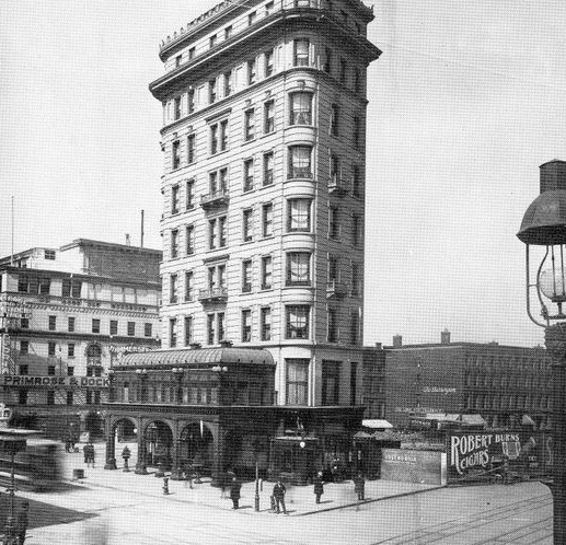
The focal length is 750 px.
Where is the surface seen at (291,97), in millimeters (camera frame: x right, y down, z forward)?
(493, -9880, 42055)

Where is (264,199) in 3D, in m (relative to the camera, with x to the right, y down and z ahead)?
(-1.10, -4.28, 43.79)

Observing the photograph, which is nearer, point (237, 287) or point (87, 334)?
point (237, 287)

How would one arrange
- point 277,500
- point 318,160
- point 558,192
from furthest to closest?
1. point 318,160
2. point 277,500
3. point 558,192

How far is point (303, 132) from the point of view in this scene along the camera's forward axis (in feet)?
137

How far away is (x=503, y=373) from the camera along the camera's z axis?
4257 centimetres

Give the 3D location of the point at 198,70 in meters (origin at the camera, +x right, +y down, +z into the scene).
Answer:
(-5.55, -13.30, 48.86)

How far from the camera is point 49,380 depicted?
219ft

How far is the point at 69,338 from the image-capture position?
2744 inches

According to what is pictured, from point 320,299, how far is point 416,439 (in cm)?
1710

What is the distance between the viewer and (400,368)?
7120 centimetres

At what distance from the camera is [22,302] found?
6623 cm

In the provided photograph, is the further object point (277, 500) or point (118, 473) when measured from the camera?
point (118, 473)

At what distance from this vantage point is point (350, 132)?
44467 mm

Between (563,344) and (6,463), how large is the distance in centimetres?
3630

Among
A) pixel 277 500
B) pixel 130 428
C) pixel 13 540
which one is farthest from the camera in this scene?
pixel 130 428

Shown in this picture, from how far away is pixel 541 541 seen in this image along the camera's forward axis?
1008 inches

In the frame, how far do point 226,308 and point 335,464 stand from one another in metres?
11.7

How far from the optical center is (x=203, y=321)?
48406mm

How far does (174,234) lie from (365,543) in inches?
1235

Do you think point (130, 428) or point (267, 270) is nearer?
point (267, 270)

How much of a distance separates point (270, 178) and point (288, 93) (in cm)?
497

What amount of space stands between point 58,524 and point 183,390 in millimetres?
15098
